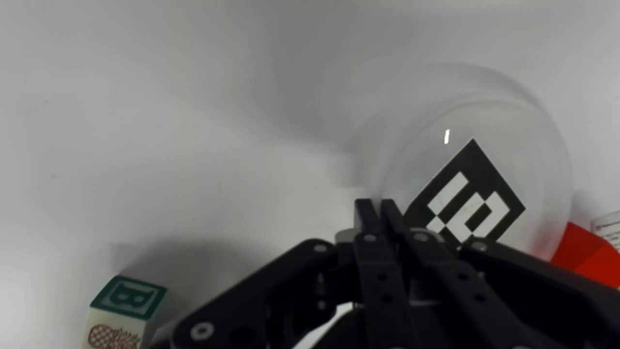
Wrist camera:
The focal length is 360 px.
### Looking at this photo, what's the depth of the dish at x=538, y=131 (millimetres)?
189 mm

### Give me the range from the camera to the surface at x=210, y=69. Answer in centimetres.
17.4 cm

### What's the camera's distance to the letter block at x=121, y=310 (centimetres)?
18.3 cm

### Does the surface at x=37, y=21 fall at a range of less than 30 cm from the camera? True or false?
true

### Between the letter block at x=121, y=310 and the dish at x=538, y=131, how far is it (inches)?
9.3 in

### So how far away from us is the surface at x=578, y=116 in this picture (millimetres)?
189 mm

